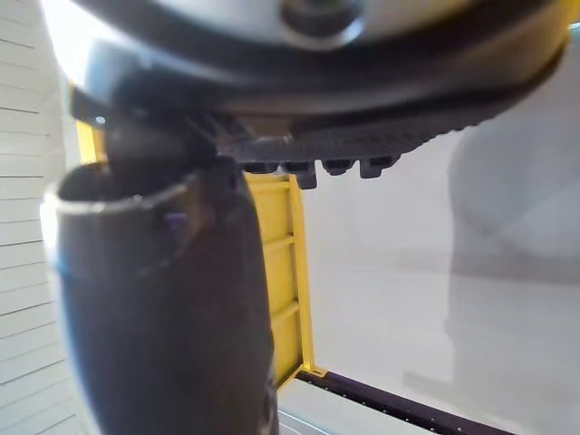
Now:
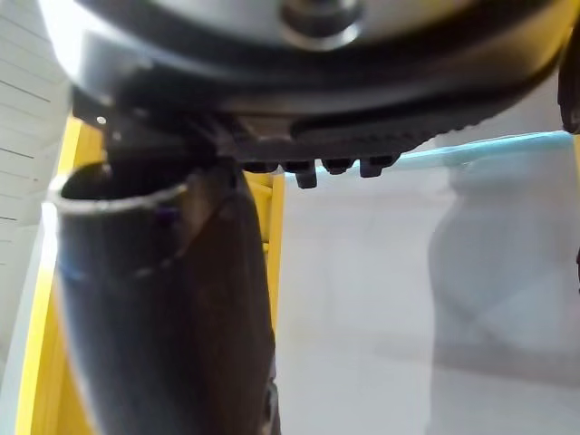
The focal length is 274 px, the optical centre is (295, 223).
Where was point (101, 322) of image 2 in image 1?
on the gripper
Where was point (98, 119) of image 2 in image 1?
on the gripper
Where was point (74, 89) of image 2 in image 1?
on the gripper
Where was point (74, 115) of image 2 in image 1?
on the gripper
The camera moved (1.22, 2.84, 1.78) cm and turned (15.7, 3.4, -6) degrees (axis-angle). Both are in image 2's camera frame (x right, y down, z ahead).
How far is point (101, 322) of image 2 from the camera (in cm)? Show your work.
Match in image 1: it moves with the camera, so can't triangulate
Estimated depth: about 3.9 cm
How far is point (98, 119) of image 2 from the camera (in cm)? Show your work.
Match in image 1: it moves with the camera, so can't triangulate
Estimated depth: about 5.1 cm
